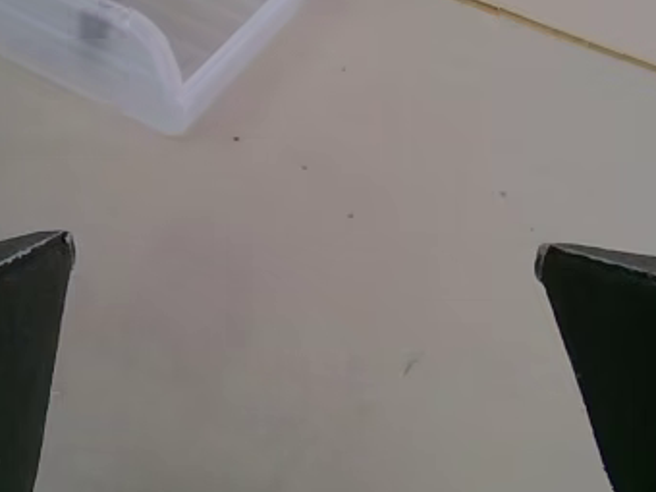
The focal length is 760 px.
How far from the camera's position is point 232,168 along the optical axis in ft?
0.768

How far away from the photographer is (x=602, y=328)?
93 millimetres

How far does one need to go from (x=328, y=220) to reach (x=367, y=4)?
0.381 ft

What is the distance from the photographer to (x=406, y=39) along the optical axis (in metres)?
0.292

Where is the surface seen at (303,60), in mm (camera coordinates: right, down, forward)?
(-9, -67, 273)

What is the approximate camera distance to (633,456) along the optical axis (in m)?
0.088

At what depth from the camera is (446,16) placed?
1.008 ft

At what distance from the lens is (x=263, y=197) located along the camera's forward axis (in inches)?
9.01

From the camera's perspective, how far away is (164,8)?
27.2cm

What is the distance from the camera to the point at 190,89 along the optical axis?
0.224 metres

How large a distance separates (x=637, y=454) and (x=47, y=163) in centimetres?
18.5

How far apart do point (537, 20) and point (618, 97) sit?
4.8 cm

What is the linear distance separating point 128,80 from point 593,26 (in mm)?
198

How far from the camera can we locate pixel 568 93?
11.43 inches

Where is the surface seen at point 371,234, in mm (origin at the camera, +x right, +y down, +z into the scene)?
(12, -4, 227)

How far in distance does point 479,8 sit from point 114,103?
159mm

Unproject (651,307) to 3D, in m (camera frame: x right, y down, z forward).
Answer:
(0.033, 0.006, 0.082)
